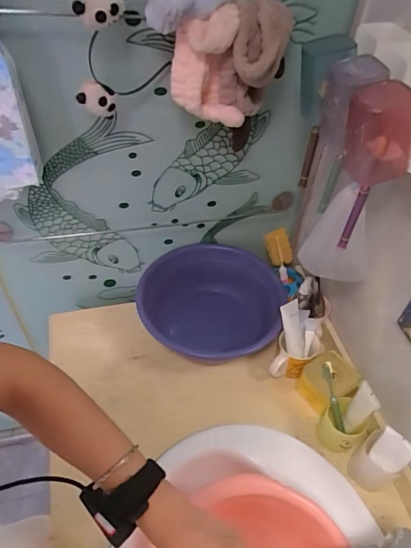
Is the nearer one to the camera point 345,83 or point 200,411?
point 345,83

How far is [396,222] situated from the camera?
630mm

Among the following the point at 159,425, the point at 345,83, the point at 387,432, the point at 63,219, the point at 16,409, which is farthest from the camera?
the point at 63,219

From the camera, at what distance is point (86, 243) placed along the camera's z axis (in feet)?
3.013

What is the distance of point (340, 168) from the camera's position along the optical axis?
63.4 centimetres

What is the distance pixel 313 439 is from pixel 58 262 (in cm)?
66.9

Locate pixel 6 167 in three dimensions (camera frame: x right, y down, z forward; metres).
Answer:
(-0.317, -0.167, 0.678)

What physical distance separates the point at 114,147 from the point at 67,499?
2.079 feet

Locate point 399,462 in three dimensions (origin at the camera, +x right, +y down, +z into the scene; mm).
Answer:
(313, 305, 639)

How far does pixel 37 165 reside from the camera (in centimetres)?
70.3

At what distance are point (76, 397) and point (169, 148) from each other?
0.542m

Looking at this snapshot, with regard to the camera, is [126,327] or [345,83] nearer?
[345,83]

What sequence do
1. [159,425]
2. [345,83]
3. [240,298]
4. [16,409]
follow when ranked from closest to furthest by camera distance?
1. [16,409]
2. [345,83]
3. [159,425]
4. [240,298]

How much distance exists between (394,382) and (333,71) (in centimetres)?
53.4

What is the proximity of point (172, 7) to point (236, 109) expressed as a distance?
17.1 cm

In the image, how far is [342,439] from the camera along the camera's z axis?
723 mm

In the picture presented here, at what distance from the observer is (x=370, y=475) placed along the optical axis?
72.9 cm

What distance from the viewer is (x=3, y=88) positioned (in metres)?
0.618

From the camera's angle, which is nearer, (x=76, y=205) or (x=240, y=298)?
(x=76, y=205)

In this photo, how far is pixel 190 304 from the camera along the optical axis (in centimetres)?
98.1

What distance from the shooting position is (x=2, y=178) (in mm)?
688

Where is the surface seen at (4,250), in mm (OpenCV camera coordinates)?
(-432, -48, 902)

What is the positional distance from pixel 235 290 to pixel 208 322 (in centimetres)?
9.8
